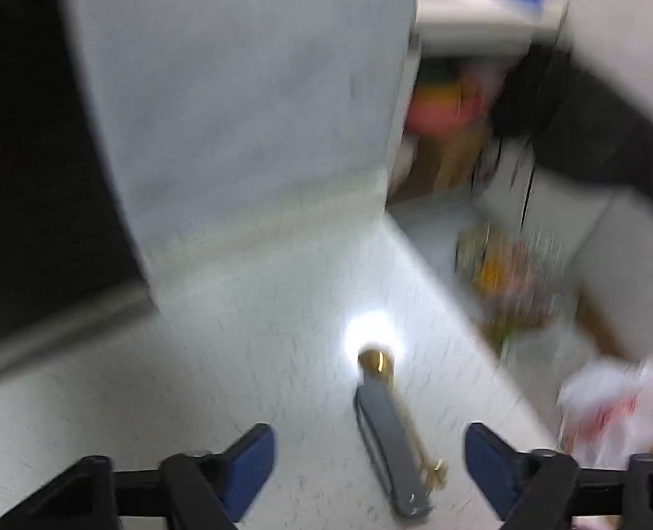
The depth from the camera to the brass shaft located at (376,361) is 31cm.
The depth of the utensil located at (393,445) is 27cm.
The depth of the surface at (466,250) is 131cm.
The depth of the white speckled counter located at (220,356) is 33cm.
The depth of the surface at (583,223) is 108cm.
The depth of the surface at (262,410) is 30cm.
